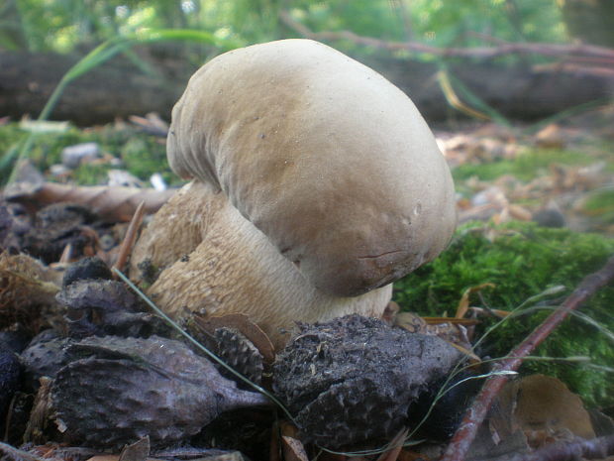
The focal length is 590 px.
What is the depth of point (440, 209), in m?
0.079
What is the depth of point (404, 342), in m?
0.077
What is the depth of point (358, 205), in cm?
7.4
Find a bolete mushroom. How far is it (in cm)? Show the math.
Pixel: (294, 191)
Endpoints: (134, 275), (425, 123)
Size in the image = sqrt((425 - 134)^2 + (275 - 123)^2) = 328 px
Actual size ≈ 4.3 cm
Distance = focal length * actual size / size in the image = 590 * 4.3 / 328 = 7.7 cm
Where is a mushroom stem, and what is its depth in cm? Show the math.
Pixel: (234, 269)
Endpoints: (145, 233), (378, 316)
Size in the image = sqrt((378 - 145)^2 + (316 - 233)^2) = 247 px
Actual size ≈ 3.7 cm
Distance = focal length * actual size / size in the image = 590 * 3.7 / 247 = 8.8 cm
